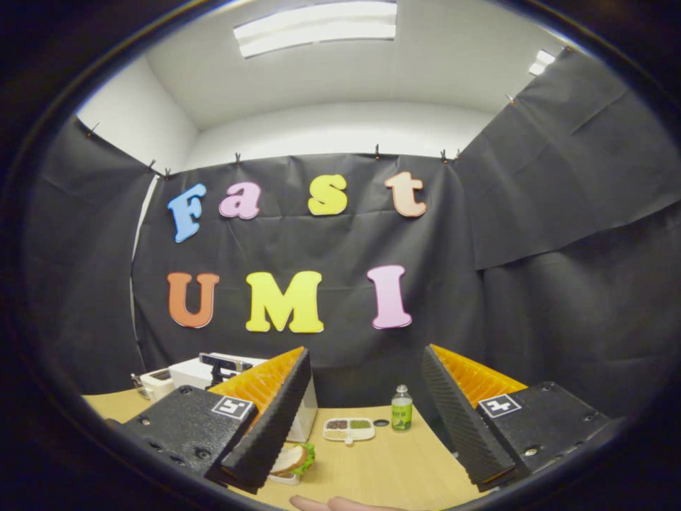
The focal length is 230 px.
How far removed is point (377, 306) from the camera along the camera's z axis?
91.4cm

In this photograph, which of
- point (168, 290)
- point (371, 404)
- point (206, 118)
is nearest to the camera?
point (371, 404)

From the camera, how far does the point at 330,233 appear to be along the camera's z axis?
1044 millimetres

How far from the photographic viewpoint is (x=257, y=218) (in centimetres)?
108.4

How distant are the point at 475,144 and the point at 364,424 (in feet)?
4.640

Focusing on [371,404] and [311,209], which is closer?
[371,404]

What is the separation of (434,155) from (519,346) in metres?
1.201

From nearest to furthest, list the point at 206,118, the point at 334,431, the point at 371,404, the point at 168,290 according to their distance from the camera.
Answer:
the point at 334,431 < the point at 371,404 < the point at 168,290 < the point at 206,118

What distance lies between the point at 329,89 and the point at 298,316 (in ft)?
7.226

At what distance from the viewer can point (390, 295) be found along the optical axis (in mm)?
920

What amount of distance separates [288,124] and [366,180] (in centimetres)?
114.2

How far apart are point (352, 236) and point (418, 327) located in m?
0.544

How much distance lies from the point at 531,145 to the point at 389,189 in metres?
0.730

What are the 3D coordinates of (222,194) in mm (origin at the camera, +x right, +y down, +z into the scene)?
(-647, -373, 1078)

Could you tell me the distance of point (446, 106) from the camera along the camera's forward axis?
173.9cm

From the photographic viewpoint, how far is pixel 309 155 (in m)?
1.173

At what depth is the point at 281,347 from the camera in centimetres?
89.6

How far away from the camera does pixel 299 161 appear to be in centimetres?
115.7

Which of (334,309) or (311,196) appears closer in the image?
(334,309)

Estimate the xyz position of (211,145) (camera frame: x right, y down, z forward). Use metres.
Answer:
(-1.176, -1.103, 1.560)

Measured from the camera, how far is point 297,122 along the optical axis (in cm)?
162.1

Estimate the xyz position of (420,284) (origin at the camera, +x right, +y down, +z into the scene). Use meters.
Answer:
(0.337, 0.138, 0.914)

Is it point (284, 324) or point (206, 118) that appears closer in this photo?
point (284, 324)
